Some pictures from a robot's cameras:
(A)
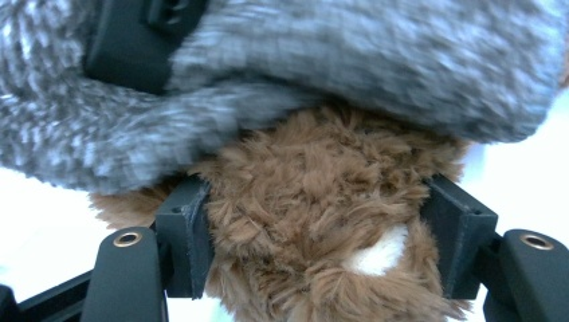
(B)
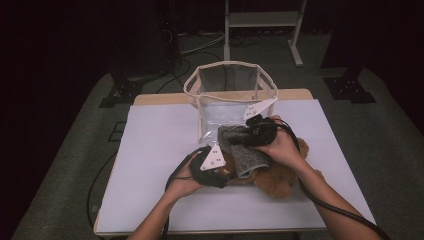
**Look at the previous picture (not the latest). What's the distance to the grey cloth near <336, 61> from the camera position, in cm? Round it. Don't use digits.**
eight centimetres

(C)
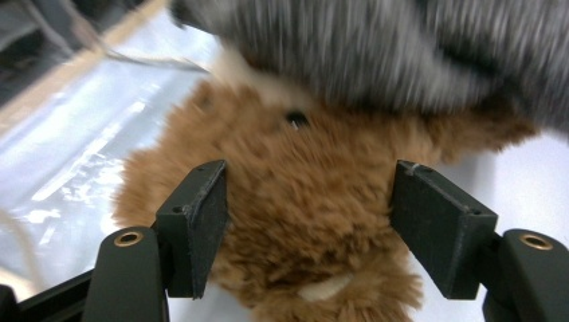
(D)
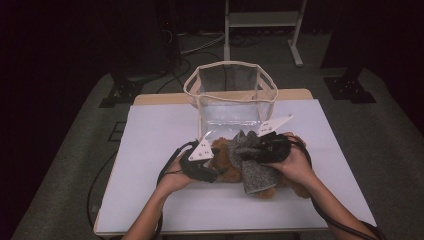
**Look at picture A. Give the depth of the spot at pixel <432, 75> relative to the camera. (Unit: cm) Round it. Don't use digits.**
nine centimetres

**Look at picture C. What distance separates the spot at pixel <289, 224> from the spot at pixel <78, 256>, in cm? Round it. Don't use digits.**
nineteen centimetres

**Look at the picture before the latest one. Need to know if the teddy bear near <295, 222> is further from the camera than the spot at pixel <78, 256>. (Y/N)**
N

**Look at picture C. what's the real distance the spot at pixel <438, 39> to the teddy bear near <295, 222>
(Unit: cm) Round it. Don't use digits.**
nine centimetres

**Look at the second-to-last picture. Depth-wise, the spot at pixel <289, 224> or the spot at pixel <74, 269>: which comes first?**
the spot at pixel <289, 224>

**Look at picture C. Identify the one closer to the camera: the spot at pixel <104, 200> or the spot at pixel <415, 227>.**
the spot at pixel <415, 227>

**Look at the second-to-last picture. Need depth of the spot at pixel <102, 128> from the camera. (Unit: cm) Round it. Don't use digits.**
twenty-eight centimetres

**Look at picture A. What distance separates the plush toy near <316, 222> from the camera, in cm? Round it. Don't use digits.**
eight centimetres

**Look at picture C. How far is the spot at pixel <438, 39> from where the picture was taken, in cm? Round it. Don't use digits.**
eleven centimetres

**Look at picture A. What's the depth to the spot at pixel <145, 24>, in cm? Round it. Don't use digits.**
ten centimetres

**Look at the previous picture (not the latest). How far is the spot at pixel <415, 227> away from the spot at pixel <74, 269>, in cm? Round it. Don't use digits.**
twenty-two centimetres

